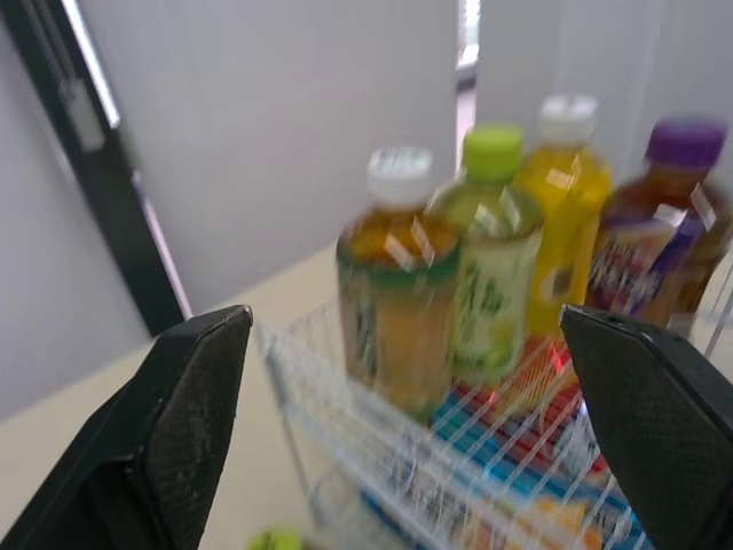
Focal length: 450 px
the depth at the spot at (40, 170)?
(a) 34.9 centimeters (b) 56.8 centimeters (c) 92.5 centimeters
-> b
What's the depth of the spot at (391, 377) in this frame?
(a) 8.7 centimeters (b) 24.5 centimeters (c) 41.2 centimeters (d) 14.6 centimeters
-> b
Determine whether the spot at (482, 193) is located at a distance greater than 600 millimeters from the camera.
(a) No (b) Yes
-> a
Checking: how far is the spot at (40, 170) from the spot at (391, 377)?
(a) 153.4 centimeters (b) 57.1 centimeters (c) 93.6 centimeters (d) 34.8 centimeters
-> b
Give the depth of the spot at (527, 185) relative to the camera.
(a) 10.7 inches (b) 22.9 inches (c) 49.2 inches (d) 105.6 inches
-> a
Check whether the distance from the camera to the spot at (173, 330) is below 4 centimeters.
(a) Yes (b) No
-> b
